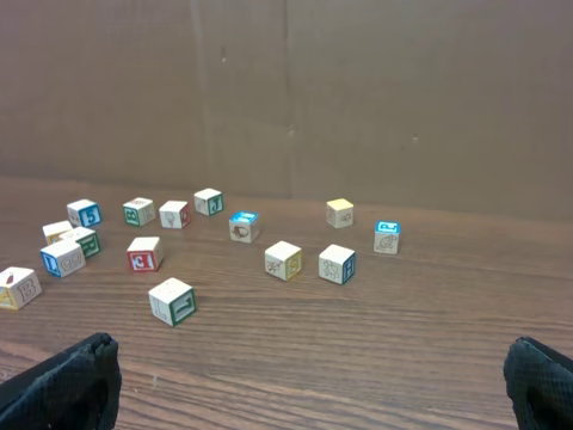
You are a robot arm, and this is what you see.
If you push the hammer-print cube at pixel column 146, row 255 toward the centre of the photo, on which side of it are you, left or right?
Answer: left
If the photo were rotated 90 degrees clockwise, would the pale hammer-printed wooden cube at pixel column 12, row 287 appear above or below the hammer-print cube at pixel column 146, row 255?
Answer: above
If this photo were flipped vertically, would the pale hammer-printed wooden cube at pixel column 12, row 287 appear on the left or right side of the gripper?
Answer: left
